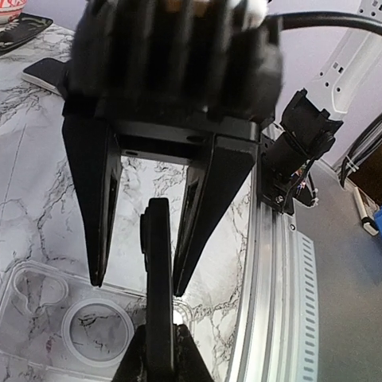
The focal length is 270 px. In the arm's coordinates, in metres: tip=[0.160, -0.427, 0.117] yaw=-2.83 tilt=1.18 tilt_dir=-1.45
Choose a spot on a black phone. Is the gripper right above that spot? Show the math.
Black phone: pixel (157, 271)
Spot straight below the gripper: (102, 359)
Error right in the image ≈ -0.013 m, ignoring height (the point only appears right of the landing spot because of the viewpoint)
Error up in the image ≈ 0.015 m
Image right, in the arm's axes = (cos(yaw), sin(yaw)) = (cos(-2.83), sin(-2.83)) = (-0.952, -0.307)
Image up, in the arm's axes = (-sin(yaw), cos(yaw)) = (0.307, -0.952)
Move = error right × image right + error up × image up = -0.013 × (-0.952, -0.307) + 0.015 × (0.307, -0.952) = (0.017, -0.010) m
Target = tip + move = (0.160, -0.427) + (0.017, -0.010) = (0.177, -0.437) m
Distance to move = √(0.017² + (-0.010)²) = 0.01972 m
Lined up (within 0.02 m)? 0.01972 < 0.02, so yes
